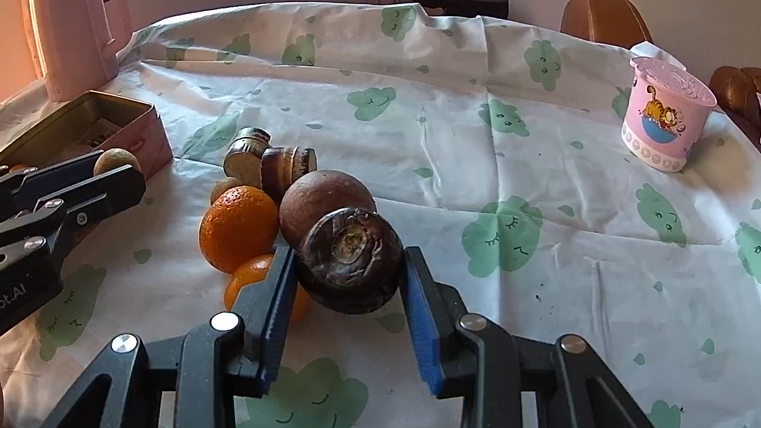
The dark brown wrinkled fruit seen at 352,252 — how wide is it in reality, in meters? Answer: The dark brown wrinkled fruit seen at 352,252 measures 0.034 m across.
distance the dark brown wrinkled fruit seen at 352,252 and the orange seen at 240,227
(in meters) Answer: The distance separating the dark brown wrinkled fruit seen at 352,252 and the orange seen at 240,227 is roughly 0.069 m.
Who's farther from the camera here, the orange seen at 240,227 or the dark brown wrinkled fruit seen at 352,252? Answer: Of the pair the orange seen at 240,227 and the dark brown wrinkled fruit seen at 352,252, the one farther out is the orange.
